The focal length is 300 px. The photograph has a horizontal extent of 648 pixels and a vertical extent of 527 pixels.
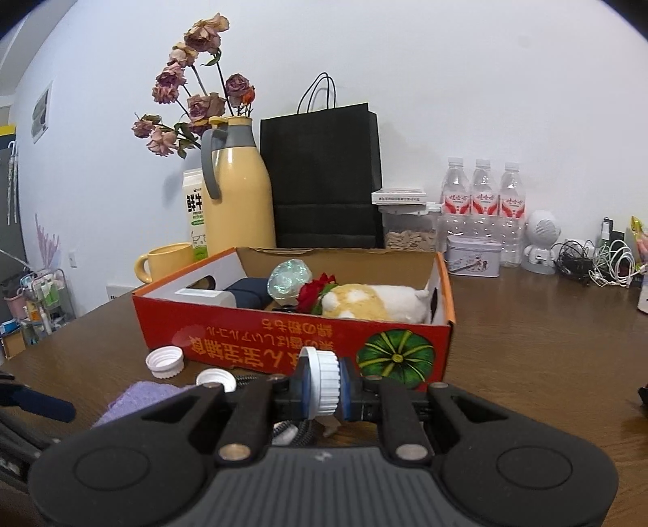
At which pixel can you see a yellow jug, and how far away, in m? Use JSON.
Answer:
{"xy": [237, 199], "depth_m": 0.496}

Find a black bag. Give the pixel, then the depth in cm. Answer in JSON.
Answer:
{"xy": [324, 178], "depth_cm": 57.5}

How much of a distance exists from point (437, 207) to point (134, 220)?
102.4cm

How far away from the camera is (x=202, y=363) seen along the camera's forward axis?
0.288m

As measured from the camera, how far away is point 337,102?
604 mm

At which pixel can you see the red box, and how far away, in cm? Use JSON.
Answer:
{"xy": [251, 345], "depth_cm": 25.4}

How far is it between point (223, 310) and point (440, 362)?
180 millimetres

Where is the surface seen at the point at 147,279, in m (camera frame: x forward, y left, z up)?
(0.544, 0.366, 0.026)

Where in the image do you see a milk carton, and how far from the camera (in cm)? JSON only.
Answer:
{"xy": [195, 215], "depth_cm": 62.6}

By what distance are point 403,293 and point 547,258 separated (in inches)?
17.75

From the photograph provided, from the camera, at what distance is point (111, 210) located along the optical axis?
38.39 inches

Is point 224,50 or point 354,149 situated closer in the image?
point 354,149

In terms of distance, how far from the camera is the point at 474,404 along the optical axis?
75 millimetres

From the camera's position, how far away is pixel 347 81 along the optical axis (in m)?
0.577

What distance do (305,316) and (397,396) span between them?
5.71 inches

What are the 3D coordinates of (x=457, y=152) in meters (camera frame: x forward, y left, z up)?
(0.562, -0.289, 0.306)

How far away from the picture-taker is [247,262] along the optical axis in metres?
0.493

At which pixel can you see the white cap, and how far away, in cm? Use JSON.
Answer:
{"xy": [323, 383], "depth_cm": 10.9}

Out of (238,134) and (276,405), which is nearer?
(276,405)

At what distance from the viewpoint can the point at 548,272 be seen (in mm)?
512

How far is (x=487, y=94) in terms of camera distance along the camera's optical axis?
0.485 metres

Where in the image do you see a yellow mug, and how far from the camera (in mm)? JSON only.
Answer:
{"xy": [166, 260], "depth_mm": 493}

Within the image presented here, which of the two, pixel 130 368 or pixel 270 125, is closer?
pixel 130 368
